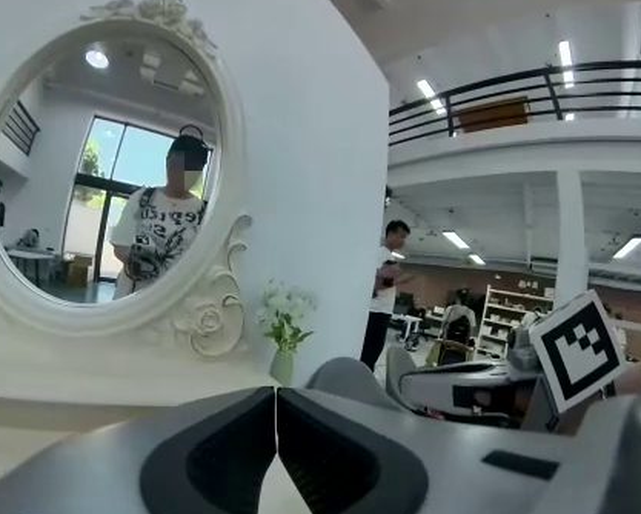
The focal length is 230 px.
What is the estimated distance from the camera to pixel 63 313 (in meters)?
0.231

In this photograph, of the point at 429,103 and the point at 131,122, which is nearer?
the point at 131,122

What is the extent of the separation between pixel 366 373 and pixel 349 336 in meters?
0.166

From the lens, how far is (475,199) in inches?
118.53

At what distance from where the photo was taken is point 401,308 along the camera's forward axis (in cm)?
563.9

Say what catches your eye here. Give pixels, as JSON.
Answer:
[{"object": "oval mirror", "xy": [103, 202]}]

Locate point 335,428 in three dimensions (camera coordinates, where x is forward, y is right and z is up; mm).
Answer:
(67, 7, -57)

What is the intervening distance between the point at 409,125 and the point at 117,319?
152.07 inches

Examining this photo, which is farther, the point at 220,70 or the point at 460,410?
the point at 220,70

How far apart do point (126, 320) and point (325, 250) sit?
538 mm

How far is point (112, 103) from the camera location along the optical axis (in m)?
0.296

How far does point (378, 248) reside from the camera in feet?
3.110

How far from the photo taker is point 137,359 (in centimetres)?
32.1

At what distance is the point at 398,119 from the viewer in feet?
10.773

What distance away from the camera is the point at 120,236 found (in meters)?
0.325

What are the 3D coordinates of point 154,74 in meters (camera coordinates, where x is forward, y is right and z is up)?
(0.337, -0.319, 0.389)

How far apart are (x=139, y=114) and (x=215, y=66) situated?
0.188 meters

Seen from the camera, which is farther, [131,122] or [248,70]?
[248,70]
